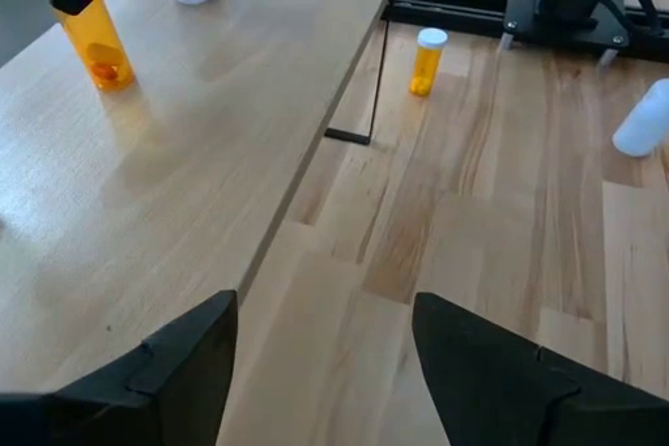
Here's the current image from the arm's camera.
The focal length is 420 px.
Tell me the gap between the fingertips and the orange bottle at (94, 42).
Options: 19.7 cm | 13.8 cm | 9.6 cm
19.7 cm
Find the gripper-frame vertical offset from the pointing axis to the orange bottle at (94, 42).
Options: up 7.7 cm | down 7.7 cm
up 7.7 cm
